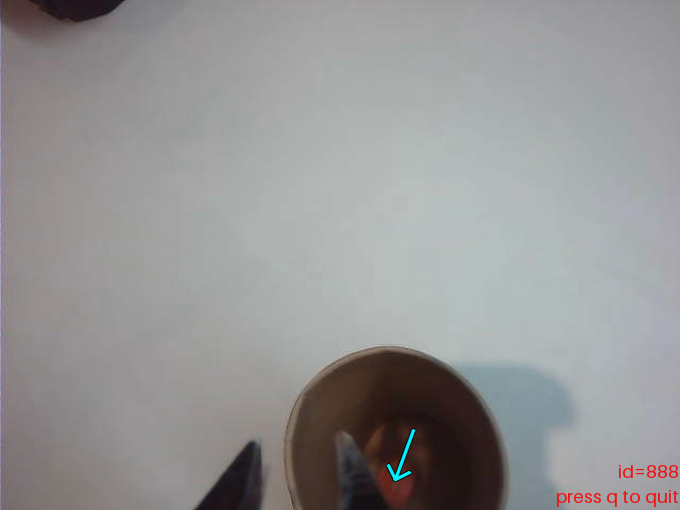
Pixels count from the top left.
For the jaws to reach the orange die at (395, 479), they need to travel 3.1 cm right, 13.6 cm down and 8.2 cm forward.
